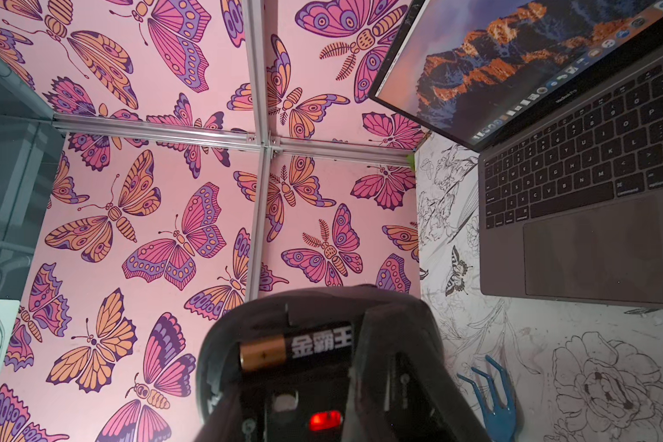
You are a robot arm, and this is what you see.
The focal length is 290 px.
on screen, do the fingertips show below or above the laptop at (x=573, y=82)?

In the image, the fingertips are below the laptop at (x=573, y=82).

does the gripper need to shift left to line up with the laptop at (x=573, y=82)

no

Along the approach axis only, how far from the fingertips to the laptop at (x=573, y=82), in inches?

Looks like 11.4 in.

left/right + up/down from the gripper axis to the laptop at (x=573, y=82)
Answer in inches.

It's 11.8 in right and 3.4 in up.

